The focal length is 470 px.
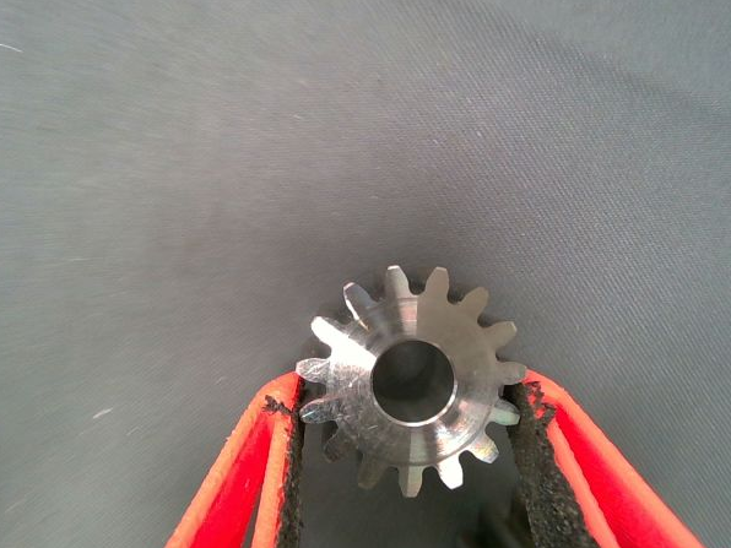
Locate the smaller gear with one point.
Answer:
(410, 375)

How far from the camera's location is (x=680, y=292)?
0.126m

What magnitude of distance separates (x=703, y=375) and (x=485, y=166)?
0.085 metres

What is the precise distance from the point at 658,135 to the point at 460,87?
0.180 feet

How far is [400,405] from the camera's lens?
85 mm

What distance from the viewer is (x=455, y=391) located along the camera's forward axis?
0.272ft

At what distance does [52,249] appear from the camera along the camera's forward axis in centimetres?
10.4

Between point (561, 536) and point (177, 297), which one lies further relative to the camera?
point (177, 297)

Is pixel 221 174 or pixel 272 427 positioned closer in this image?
pixel 272 427

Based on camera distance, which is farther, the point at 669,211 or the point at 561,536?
the point at 669,211

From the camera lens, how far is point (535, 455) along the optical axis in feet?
0.257

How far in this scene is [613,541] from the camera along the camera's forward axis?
6.3cm

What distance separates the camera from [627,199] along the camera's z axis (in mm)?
122

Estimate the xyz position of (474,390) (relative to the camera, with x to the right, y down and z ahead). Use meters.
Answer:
(0.019, 0.020, 0.083)

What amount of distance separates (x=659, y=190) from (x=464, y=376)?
8.3cm

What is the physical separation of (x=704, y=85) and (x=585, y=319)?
0.229ft

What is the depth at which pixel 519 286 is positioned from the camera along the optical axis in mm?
120

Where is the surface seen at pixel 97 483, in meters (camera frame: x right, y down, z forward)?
(-0.062, 0.049, 0.110)
